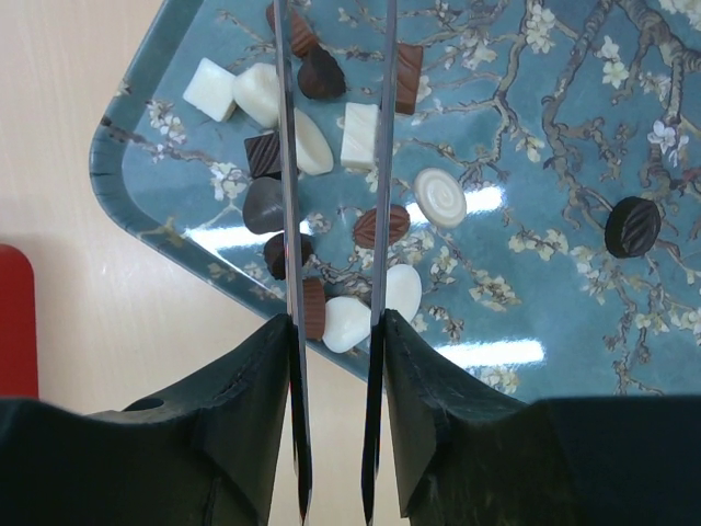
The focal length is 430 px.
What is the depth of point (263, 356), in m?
0.102
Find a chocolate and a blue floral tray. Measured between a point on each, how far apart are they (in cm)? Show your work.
Chocolate: pixel (633, 224), depth ≈ 24.1 cm
Blue floral tray: pixel (559, 109), depth ≈ 25.0 cm
Gap in the image plane ≈ 7.8 cm
Depth gap = 25.0 - 24.1 = 0.9 cm
Straight-line distance = sqrt(gap in the image plane^2 + depth gap^2) = sqrt(7.8^2 + 0.9^2) = 7.9 cm
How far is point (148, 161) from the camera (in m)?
0.270
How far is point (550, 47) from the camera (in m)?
0.248
